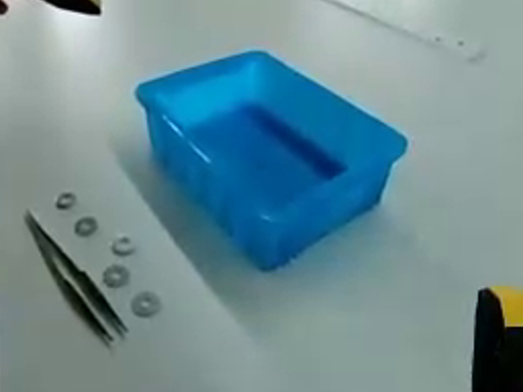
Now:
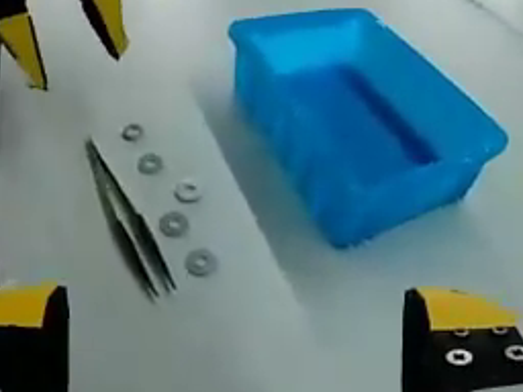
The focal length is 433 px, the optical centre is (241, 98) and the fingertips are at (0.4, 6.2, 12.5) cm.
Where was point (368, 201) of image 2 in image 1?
[278, 223]
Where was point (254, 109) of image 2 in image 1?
[168, 161]
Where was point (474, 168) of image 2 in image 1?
[381, 175]
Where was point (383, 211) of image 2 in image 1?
[298, 231]
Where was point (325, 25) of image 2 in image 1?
[225, 72]
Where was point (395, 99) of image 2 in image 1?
[300, 126]
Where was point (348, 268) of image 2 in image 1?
[278, 287]
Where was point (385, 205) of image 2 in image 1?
[299, 225]
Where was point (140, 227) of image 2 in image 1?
[86, 283]
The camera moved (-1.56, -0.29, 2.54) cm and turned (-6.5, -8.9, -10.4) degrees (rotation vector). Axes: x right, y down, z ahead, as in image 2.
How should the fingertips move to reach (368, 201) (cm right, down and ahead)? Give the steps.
In image 1: (278, 223)
Lens distortion: too large to triangulate
Depth ≈ 18.6 cm
Right of the camera ≈ 5.7 cm
Down from the camera ≈ 4.6 cm
From the fingertips = (right, down, depth) - fingertips = (5.7, 4.6, 18.6) - (0.4, 6.2, 12.5) = (5.3, -1.6, 6.1) cm
Would closing now pinch that exact spot? no
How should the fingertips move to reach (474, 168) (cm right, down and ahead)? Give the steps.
In image 1: (381, 175)
Lens distortion: too large to triangulate
Depth ≈ 21.7 cm
Right of the camera ≈ 13.2 cm
Down from the camera ≈ 4.0 cm
From the fingertips = (right, down, depth) - fingertips = (13.2, 4.0, 21.7) - (0.4, 6.2, 12.5) = (12.8, -2.2, 9.2) cm
Would closing now pinch that exact spot? no
